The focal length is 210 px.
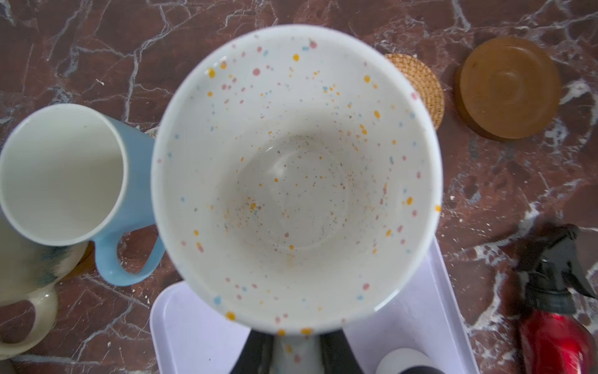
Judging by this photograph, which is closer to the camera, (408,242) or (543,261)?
(408,242)

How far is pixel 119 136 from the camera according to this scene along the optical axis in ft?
0.43

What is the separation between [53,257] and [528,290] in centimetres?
44.3

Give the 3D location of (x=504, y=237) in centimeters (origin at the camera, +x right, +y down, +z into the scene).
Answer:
(22.6, 5.2, 23.0)

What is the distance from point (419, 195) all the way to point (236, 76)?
0.245 ft

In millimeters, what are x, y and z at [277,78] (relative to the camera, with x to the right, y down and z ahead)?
(-9, -41, 86)

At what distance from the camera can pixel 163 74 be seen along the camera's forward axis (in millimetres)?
251

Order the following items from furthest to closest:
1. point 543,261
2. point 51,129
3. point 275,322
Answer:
point 543,261, point 51,129, point 275,322

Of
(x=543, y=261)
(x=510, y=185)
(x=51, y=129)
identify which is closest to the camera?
(x=51, y=129)

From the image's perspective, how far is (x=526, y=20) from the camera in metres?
0.25

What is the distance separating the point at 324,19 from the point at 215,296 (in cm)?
29.5

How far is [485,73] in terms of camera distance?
236 millimetres

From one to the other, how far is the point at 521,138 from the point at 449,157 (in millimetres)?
75

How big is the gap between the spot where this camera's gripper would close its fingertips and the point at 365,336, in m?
0.18

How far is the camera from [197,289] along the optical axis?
0.06m

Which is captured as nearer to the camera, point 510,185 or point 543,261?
point 543,261

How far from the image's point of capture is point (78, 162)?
0.17 meters

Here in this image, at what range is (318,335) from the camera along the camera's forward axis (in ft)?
0.22

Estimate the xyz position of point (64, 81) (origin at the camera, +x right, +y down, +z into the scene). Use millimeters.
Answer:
(-282, -118, 253)

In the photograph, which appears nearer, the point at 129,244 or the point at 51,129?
the point at 51,129

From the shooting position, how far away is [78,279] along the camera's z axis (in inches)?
9.28

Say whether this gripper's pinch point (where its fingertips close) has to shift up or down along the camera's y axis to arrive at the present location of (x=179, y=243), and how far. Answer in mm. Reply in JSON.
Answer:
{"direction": "up", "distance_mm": 34}

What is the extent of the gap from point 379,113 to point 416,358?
0.23 meters

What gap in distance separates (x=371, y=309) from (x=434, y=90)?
262mm

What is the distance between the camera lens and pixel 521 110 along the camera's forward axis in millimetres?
231

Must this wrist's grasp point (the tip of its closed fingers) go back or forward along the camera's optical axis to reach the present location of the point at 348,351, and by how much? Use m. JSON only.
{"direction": "back", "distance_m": 0.033}

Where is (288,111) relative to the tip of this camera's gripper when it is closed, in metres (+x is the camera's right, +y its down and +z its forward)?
(-0.004, -0.087, 0.013)
